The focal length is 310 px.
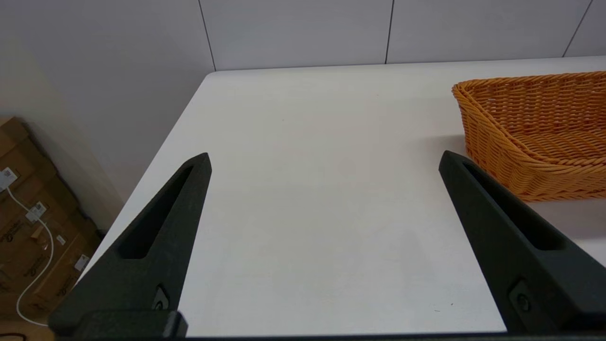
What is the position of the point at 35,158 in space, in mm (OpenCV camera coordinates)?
(-778, -46, 863)

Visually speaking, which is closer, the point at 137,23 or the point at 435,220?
the point at 435,220

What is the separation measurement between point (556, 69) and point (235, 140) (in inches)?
28.59

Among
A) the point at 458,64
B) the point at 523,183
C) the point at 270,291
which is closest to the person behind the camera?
the point at 270,291

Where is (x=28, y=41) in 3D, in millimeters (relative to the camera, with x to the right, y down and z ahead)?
(-607, -289, 659)

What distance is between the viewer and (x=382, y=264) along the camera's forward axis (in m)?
0.317

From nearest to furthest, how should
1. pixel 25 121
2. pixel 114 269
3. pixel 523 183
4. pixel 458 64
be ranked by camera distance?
pixel 114 269 < pixel 523 183 < pixel 458 64 < pixel 25 121

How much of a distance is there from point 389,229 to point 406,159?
5.46 inches

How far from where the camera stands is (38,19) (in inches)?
24.70

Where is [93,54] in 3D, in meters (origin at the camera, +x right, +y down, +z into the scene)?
(-0.479, -0.269, 0.677)

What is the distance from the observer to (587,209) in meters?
0.361

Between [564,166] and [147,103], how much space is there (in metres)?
0.817

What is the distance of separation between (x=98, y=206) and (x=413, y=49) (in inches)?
42.88

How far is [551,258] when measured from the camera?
7.1 centimetres

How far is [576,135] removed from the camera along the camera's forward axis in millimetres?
464

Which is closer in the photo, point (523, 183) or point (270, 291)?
point (270, 291)

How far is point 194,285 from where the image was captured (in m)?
0.302

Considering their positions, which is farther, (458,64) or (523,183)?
(458,64)

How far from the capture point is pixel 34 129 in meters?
0.831

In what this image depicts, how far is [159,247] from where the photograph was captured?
7.7 centimetres

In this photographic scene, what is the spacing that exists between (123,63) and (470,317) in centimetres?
80.2

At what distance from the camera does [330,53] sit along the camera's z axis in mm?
695

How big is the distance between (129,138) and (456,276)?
0.849 m
